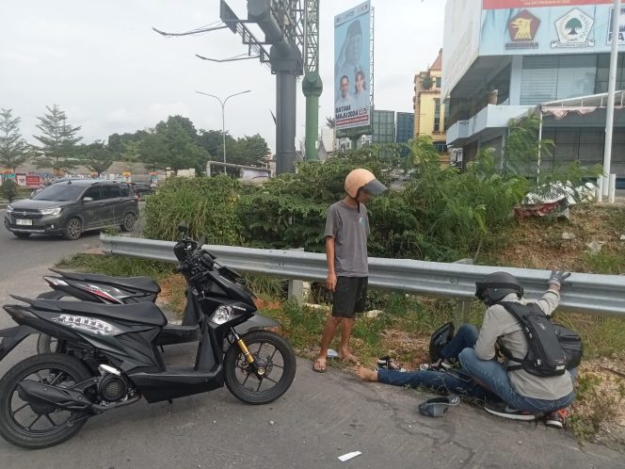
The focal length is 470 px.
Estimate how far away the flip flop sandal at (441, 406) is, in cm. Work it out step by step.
Edges: (418, 408), (459, 402)
Actual span parallel to the image plane ≈ 29.9 cm
Span in the image = sqrt((459 - 418)^2 + (408 - 402)^2) = 41 px
Distance from the camera = focal length * actual span / span in the image = 470 * 29.9 / 41 = 342.8 cm
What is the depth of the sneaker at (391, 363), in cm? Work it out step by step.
Edges: (376, 363), (406, 369)
Actual span parallel to the image plane ≈ 25.7 cm
Span in the image = sqrt((406 - 376)^2 + (369 - 363)^2) = 31 px
Distance from the camera = focal length * actual span / span in the image = 470 * 25.7 / 31 = 389.6 cm
